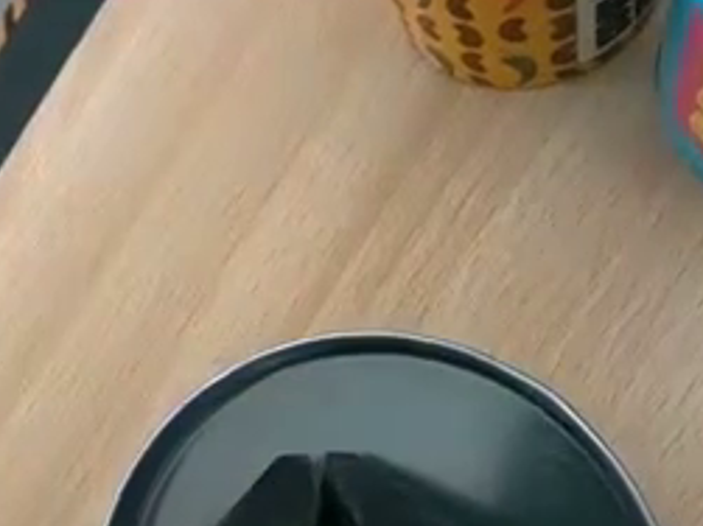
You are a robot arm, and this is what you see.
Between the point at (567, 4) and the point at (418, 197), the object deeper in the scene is the point at (418, 197).
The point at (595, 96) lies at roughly 20.9 cm from the camera.
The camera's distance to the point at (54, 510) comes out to 21.5 cm.
